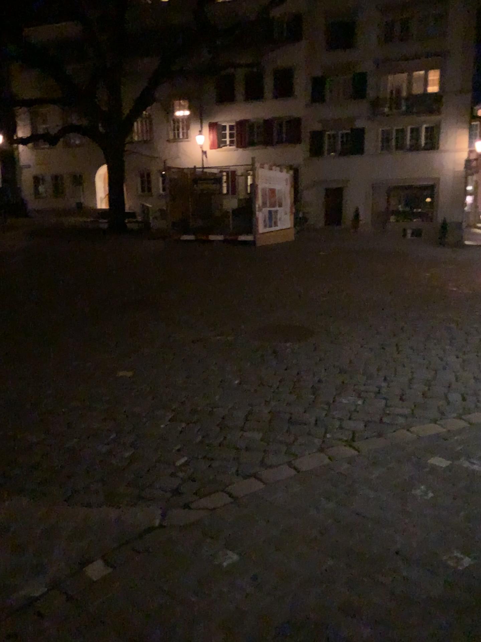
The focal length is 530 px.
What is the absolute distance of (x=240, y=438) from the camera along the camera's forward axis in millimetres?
3262

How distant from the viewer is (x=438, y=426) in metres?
3.27

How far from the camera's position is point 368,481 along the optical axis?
8.82 feet

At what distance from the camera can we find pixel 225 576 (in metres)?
2.03

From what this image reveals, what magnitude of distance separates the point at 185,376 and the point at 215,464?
148 cm

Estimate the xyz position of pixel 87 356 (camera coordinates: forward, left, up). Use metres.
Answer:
(4.91, 1.41, -0.39)

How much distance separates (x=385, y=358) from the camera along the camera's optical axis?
467cm

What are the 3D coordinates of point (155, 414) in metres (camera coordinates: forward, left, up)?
(3.65, 0.58, -0.69)

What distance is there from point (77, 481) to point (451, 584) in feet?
6.05

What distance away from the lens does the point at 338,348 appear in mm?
4992

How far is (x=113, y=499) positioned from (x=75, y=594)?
2.17 feet

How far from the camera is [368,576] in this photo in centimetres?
200

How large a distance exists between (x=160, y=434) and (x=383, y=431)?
139 cm

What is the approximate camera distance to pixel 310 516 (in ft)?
7.90

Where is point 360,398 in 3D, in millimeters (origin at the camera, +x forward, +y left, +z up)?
(3799, -871, -609)

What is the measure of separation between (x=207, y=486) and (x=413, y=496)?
101 centimetres

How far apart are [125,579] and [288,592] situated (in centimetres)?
63

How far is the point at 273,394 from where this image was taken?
3961 millimetres
